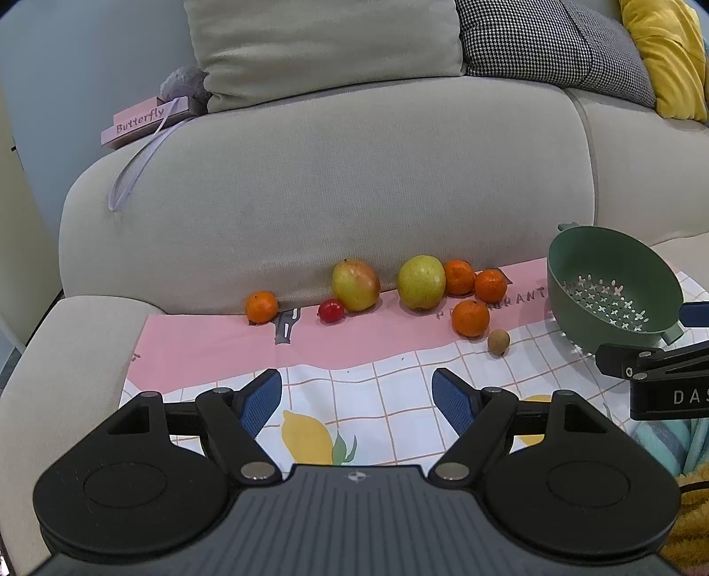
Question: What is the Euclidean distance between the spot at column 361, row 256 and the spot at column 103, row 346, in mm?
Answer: Straight line: 388 mm.

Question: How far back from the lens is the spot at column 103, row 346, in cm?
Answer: The camera is 35.4 cm from the spot at column 103, row 346.

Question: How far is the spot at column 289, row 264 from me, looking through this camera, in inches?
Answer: The depth is 17.5 in.

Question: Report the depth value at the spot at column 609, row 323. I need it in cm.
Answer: Its depth is about 26.0 cm.

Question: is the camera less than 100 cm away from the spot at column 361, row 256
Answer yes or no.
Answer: yes

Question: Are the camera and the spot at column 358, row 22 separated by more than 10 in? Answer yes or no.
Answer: yes

